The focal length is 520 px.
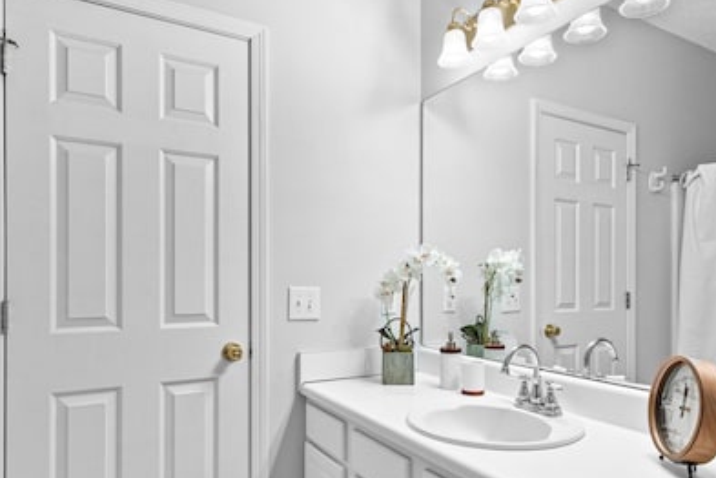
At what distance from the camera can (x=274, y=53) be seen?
1982 mm

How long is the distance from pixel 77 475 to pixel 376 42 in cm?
188

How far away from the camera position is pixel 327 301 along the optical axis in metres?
2.02

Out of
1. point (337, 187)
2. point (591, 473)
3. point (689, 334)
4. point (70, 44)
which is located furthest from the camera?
point (337, 187)

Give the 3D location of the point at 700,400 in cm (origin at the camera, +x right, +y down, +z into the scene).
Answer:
(64, 30, 93)

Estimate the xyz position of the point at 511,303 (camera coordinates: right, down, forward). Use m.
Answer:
(0.54, 0.23, 1.81)

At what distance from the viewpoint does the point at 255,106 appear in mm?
1923

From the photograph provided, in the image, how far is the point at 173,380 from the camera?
1.71 metres

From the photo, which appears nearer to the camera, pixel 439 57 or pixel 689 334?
pixel 689 334

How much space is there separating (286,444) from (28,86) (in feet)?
4.65

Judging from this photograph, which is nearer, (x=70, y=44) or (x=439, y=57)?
(x=70, y=44)

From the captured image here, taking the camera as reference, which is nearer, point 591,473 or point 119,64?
point 591,473

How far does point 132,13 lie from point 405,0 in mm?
1112

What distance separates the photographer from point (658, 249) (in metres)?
1.37

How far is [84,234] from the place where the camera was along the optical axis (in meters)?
1.63

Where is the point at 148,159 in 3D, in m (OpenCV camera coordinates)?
(-0.67, -0.25, 1.73)

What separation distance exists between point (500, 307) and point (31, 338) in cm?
149

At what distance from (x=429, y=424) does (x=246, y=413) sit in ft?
2.31

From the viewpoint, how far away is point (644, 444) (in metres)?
1.19

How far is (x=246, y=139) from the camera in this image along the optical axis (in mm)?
1901

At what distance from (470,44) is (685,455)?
158 centimetres

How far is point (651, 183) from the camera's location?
139 centimetres

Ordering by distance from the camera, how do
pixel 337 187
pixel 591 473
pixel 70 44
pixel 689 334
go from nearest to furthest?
pixel 591 473 → pixel 689 334 → pixel 70 44 → pixel 337 187
